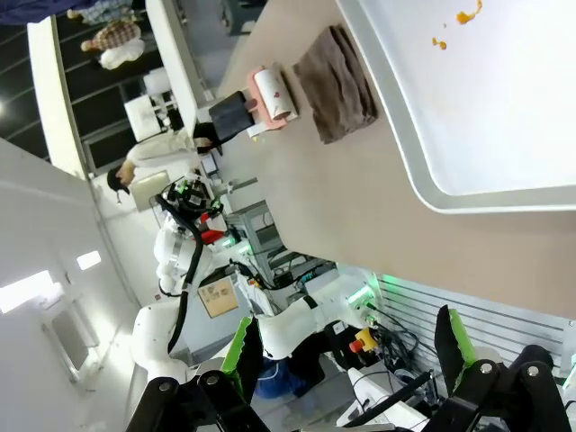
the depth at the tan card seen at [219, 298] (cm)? About 335.1 centimeters from the camera.
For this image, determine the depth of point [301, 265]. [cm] It's about 254.4 centimeters away.
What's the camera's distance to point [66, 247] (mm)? Looks like 3458 millimeters.
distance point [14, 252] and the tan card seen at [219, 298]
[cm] Close to 211.7 centimeters.
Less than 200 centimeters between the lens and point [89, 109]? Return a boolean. False
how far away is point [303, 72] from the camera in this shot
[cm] It's about 54.2 centimeters away.
